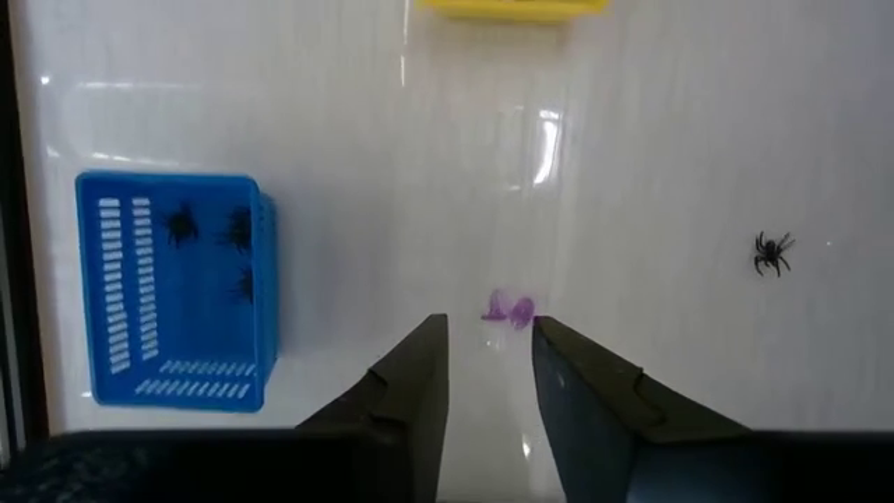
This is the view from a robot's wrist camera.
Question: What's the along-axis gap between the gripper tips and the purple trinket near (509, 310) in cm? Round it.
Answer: 20 centimeters

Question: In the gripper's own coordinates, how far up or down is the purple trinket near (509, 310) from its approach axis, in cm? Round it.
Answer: down: 10 centimeters

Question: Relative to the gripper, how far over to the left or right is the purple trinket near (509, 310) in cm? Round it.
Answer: right: 3 centimeters

